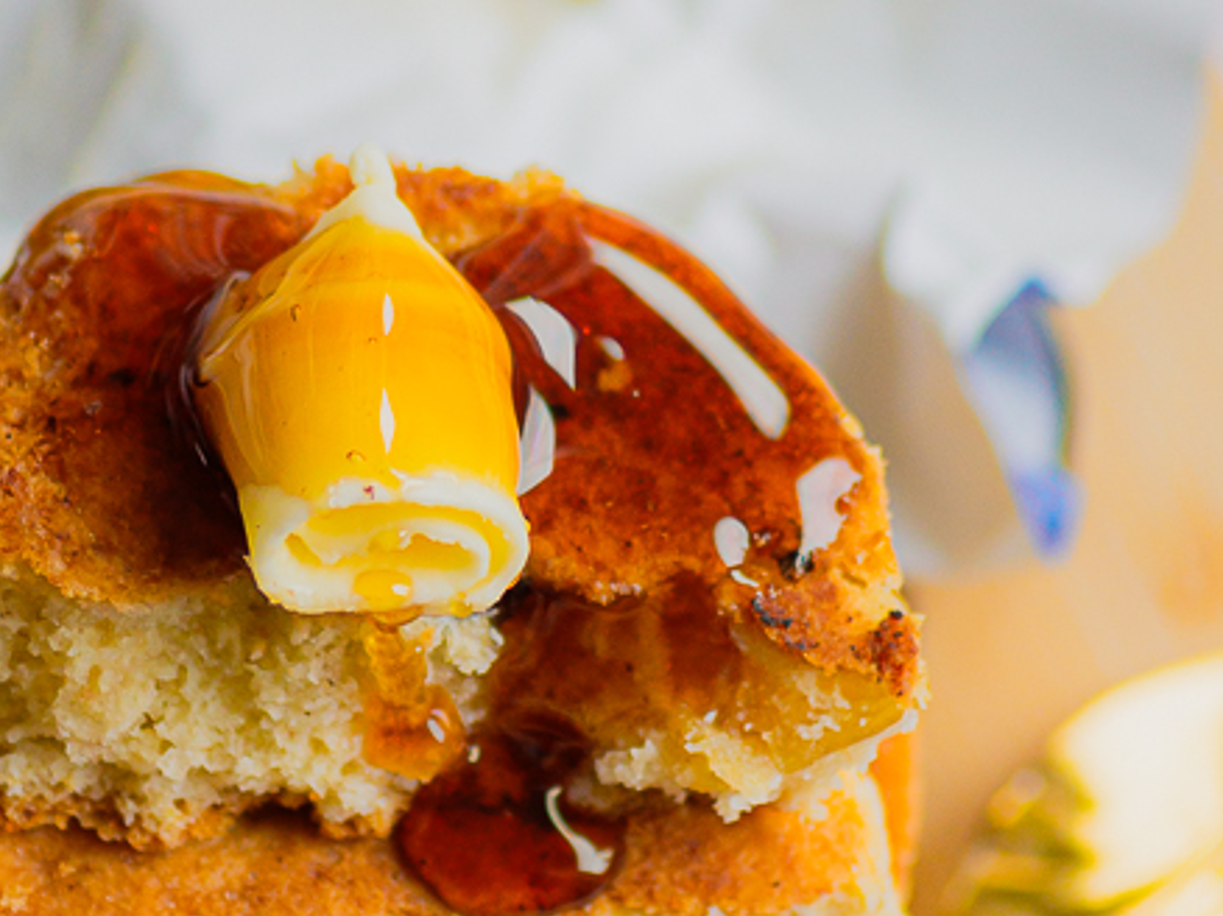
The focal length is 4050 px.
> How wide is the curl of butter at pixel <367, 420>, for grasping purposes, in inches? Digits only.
0.7
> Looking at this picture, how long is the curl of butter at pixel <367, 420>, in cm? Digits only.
2.6
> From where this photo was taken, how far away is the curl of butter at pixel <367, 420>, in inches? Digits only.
9.0
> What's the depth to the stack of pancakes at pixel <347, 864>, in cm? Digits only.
25.4
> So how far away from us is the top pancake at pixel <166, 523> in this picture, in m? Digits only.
0.244
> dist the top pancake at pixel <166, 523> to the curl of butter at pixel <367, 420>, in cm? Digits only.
2.0
